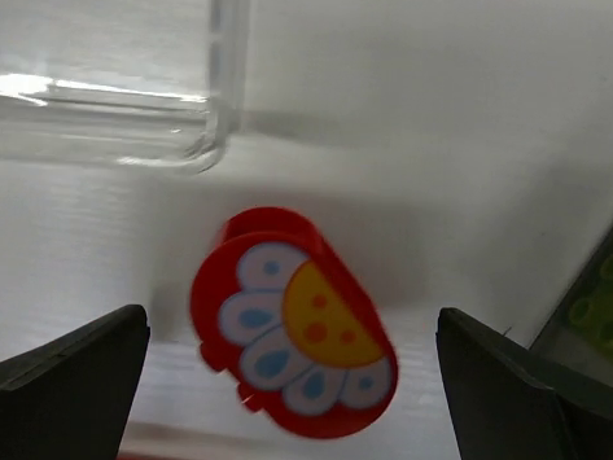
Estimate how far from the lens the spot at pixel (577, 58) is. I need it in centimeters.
14.4 centimeters

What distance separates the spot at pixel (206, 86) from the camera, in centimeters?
14.1 centimeters

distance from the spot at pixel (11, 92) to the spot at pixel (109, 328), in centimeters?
7.1 centimeters

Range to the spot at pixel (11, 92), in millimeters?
139 millimeters

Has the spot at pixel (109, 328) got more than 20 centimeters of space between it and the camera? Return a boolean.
false

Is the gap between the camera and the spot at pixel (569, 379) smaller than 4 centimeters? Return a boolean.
false

